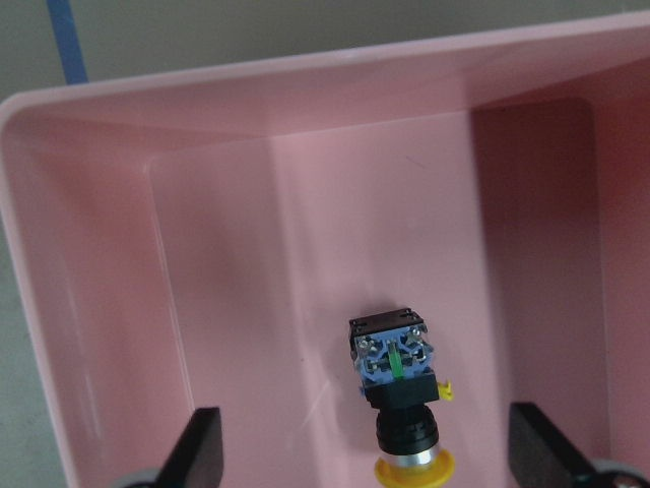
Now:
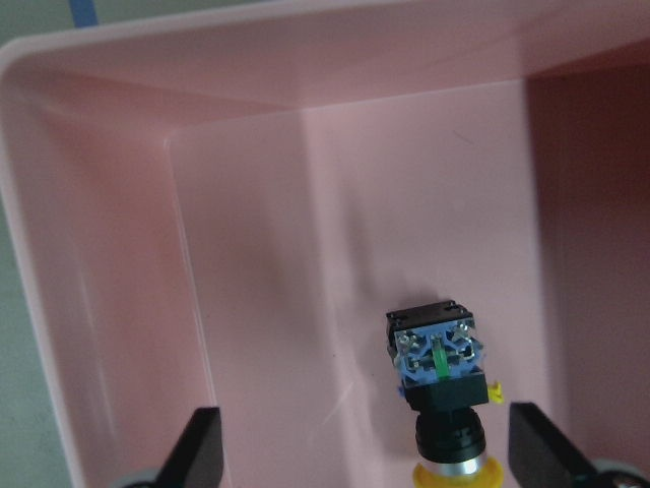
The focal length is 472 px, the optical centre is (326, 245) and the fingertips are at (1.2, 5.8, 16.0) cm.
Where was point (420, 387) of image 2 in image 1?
[378, 387]
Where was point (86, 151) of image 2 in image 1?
[75, 184]
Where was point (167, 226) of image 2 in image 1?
[147, 244]
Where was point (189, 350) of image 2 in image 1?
[168, 359]
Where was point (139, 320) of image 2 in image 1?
[123, 333]
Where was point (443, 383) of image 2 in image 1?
[398, 383]
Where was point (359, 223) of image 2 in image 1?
[324, 239]
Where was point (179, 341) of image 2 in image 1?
[159, 351]
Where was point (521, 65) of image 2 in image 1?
[465, 99]
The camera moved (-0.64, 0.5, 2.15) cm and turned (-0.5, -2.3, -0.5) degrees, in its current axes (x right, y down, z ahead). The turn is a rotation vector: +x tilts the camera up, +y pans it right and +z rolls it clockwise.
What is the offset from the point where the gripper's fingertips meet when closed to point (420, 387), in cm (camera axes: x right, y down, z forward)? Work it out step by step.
Match in image 1: (378, 387)
Lens distortion: small
Corrected for the turn = (378, 387) rotated by (0.5, 2.3, 0.5) degrees = (396, 384)
Parallax in x = 396 - 420 = -24 px
Pixels from centre = 396 - 326 = 70 px
Depth = (focal length * move right - pixels from centre * move ahead) / parallax = (472 * (-0.64) - 70 * 2.15) / (-24) = (-302.08 - 150.5) / (-24) = -452.58 / (-24) = 18.9 cm
Right of the camera = (x - centre x) * depth / focal length = (420 - 326) * 18.9 / 472 = 3.8 cm
Down from the camera = (y - centre y) * depth / focal length = (387 - 245) * 18.9 / 472 = 5.7 cm
Offset = (right, down, depth) - fingertips = (3.8, 5.7, 18.9) - (1.2, 5.8, 16.0) = (2.6, -0.1, 2.9) cm
Between the fingers? no
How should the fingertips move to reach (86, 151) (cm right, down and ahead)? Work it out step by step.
Match in image 1: (75, 184)
Lens distortion: small
Corrected for the turn = (75, 184) rotated by (0.5, 2.3, 0.5) degrees = (99, 179)
Parallax in y = 179 - 151 = 28 px
Pixels from centre = 179 - 245 = -66 px
Depth = (focal length * move down - pixels from centre * move ahead) / parallax = (472 * 0.5 - (-66) * 2.15) / 28 = (236 - (-141.9)) / 28 = 377.9 / 28 = 13.5 cm
Right of the camera = (x - centre x) * depth / focal length = (86 - 326) * 13.5 / 472 = -6.9 cm
Down from the camera = (y - centre y) * depth / focal length = (151 - 245) * 13.5 / 472 = -2.7 cm
Offset = (right, down, depth) - fingertips = (-6.9, -2.7, 13.5) - (1.2, 5.8, 16.0) = (-8.1, -8.5, -2.5) cm
Between the fingers? no
